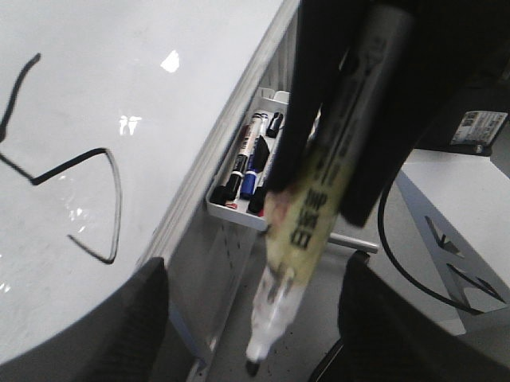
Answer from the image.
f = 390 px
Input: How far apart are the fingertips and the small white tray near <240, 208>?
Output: approx. 36.4 centimetres
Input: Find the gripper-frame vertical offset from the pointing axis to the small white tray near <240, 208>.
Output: down: 13.5 centimetres
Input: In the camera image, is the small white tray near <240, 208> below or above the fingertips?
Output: above
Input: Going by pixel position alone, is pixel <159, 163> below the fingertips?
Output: no
